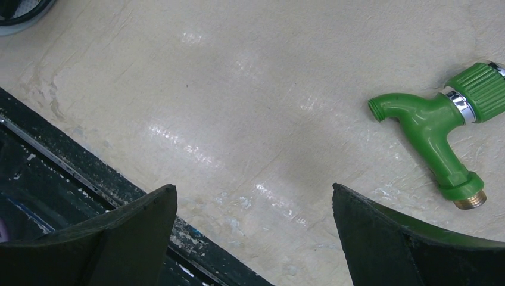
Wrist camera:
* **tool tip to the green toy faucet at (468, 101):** 6.1 in
